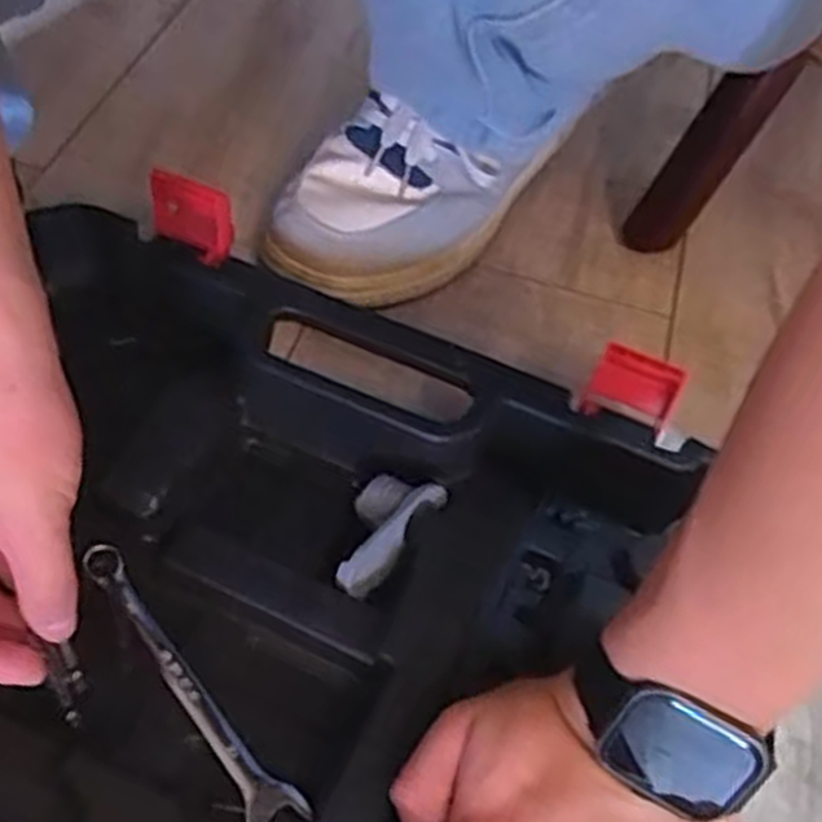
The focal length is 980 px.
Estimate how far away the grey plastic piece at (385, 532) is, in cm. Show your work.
Edges: (435, 482), (347, 596)
True size ≈ 6.6 cm
Size in pixels = sqrt((435 - 347)^2 + (596 - 482)^2) = 144 px
Depth = focal length * true size / size in pixels = 980 * 6.6 / 144 = 44.9 cm
